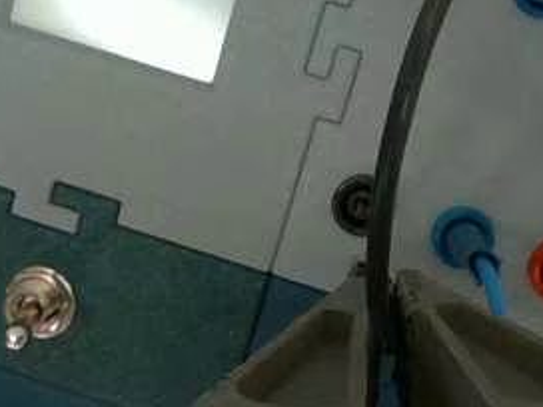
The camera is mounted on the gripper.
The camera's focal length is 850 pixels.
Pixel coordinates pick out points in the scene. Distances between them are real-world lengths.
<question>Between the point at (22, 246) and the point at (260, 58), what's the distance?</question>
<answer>7.1 centimeters</answer>
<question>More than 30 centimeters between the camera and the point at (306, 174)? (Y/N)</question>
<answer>N</answer>
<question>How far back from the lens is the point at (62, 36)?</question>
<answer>19.3 centimeters</answer>
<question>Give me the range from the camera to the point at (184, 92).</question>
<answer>19.0 centimeters</answer>
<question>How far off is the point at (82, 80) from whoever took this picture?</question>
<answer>19.4 centimeters</answer>
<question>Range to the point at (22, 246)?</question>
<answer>20.3 centimeters</answer>
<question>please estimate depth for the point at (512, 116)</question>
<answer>17.9 centimeters</answer>
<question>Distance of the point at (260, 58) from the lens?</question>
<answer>18.6 centimeters</answer>
